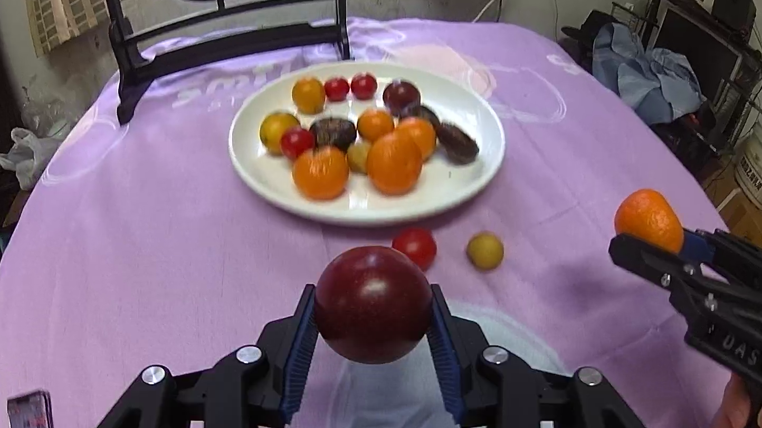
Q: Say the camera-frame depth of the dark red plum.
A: 9.7 centimetres
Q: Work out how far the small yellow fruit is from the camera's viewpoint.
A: 21.2 centimetres
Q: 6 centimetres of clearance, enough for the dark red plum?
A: yep
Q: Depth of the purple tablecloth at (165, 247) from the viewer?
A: 22.7 centimetres
